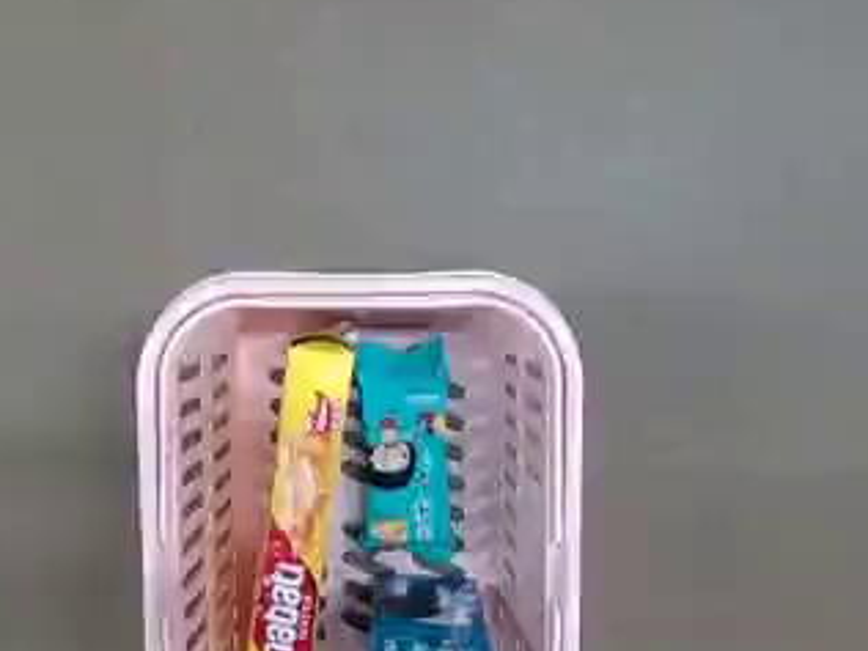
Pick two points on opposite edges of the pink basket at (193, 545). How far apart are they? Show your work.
Physical size ≈ 19.7 cm
Edges: (144, 568), (578, 568)
Apparent size = 578 − 144 = 434 px
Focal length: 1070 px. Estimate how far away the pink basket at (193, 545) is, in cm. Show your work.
Distance from the camera = focal length × physical size / apparent size = 1070 × 19.7 / 434 = 48.6 cm
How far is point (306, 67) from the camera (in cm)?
61.0
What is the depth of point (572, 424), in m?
0.48
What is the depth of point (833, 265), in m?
0.62
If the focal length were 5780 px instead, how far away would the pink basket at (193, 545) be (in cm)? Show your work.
Distance from the camera = focal length × physical size / apparent size = 5780 × 19.7 / 434 = 262.4 cm
